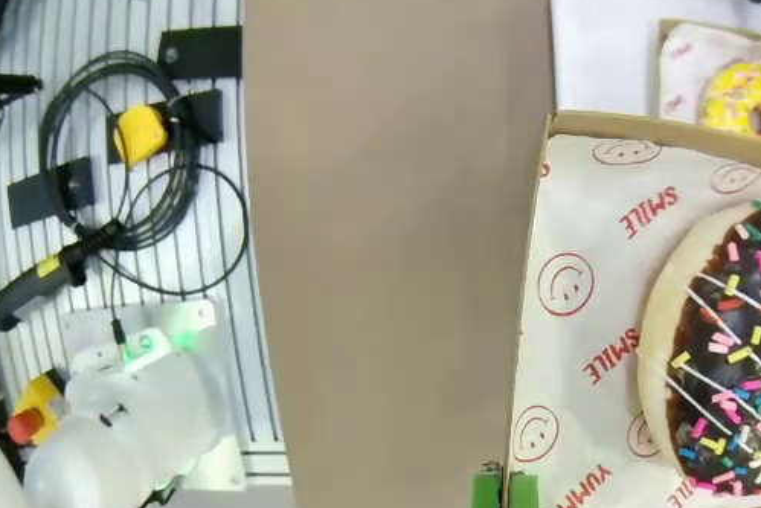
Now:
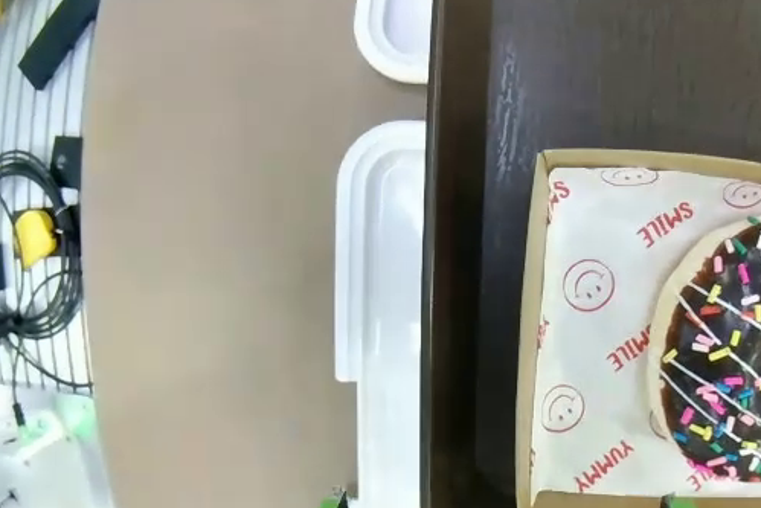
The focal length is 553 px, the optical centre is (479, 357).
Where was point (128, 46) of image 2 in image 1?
out of view
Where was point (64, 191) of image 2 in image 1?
[176, 82]
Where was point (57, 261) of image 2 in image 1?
[164, 158]
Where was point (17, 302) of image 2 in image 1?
[111, 214]
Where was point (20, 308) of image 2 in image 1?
[119, 218]
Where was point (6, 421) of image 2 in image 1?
[97, 350]
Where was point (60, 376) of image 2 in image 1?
[165, 286]
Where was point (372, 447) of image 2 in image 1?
hidden
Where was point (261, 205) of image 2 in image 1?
[462, 28]
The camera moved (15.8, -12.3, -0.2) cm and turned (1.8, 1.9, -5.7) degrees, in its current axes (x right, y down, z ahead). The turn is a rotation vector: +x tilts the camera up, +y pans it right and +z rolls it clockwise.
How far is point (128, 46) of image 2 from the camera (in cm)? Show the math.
Same point in image 1: out of view, so can't triangulate
Depth ≈ 32.8 cm
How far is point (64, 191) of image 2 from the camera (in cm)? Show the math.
Same point in image 1: (176, 82)
Lens distortion: too large to triangulate
Depth ≈ 47.9 cm
